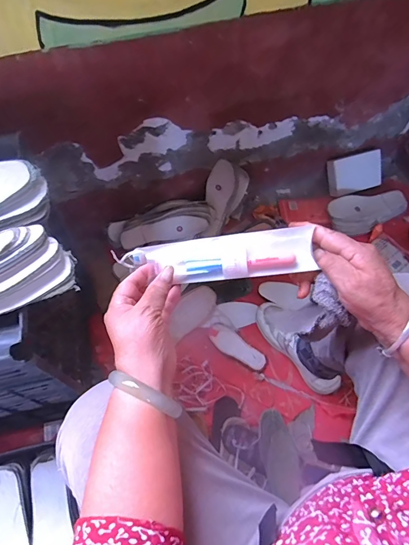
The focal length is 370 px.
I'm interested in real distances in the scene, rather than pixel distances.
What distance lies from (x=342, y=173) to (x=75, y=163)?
0.722 m

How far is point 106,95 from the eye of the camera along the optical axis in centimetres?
65.8

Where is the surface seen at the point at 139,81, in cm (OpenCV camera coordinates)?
(-11.9, -34.3, 65.9)

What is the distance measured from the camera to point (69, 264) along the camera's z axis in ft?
1.372

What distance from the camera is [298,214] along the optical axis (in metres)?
1.088

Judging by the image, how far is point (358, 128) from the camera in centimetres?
99.9

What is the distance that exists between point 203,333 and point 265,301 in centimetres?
18.2

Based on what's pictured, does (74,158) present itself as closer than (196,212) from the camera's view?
Yes

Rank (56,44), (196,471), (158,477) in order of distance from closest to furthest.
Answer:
(158,477) → (196,471) → (56,44)

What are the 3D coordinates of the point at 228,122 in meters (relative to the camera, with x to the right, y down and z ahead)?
(0.052, -0.334, 0.819)

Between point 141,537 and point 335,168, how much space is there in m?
1.012

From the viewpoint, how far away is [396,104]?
98.4 centimetres

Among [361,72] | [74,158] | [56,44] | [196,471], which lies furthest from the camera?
[361,72]

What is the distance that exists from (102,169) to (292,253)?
1.849 feet

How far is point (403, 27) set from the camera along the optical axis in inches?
30.63

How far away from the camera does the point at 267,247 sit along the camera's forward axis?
1.253 feet

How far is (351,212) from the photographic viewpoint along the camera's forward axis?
1035 millimetres

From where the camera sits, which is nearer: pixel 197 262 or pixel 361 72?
pixel 197 262

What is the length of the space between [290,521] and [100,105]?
0.691 metres

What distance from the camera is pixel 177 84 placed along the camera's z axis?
2.278ft

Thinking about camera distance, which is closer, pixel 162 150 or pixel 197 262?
pixel 197 262

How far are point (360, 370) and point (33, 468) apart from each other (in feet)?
1.771

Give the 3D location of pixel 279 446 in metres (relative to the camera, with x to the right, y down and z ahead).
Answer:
(0.157, 0.366, 0.767)
